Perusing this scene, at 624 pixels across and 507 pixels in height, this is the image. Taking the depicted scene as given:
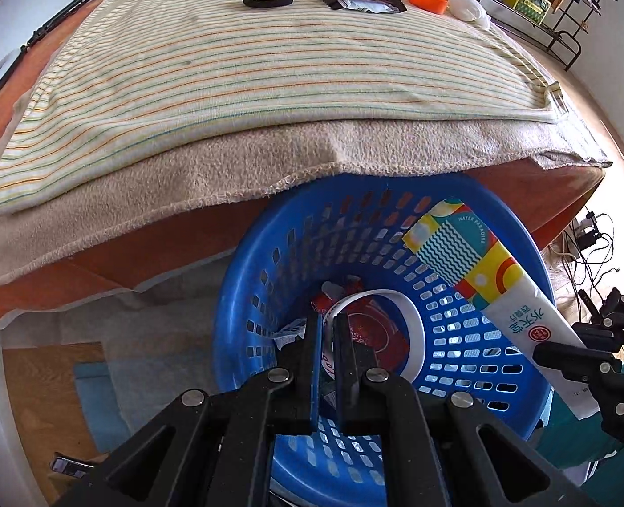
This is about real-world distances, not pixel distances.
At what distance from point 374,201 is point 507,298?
0.446 feet

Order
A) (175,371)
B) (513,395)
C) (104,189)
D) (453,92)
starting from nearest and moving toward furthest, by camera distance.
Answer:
(104,189), (453,92), (513,395), (175,371)

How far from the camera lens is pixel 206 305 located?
0.367 meters

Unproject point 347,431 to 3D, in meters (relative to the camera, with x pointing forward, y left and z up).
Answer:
(0.062, -0.009, -0.048)

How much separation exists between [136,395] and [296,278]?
314mm

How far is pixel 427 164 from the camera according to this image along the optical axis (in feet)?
0.402

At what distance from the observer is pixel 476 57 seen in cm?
16.6

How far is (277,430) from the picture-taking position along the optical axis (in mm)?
64

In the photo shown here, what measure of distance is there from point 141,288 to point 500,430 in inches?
12.26

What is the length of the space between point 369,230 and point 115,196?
0.738 ft

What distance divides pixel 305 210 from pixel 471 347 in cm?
22.5

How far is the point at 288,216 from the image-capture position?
16.9 centimetres

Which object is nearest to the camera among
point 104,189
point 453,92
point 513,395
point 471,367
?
point 104,189

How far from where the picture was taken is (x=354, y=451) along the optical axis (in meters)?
0.191

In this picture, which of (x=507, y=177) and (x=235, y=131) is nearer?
(x=235, y=131)

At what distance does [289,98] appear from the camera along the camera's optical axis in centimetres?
11.4

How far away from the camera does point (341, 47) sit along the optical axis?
5.35 inches

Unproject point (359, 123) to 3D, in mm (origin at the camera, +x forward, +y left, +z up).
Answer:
(116, -22, 61)

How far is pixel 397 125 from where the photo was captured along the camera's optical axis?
0.121 meters

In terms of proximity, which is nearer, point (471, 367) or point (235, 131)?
point (235, 131)

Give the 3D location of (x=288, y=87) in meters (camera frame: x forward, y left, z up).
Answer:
(0.117, 0.013, 0.082)

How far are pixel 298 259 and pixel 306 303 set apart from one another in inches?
4.40

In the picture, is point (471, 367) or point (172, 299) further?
point (172, 299)
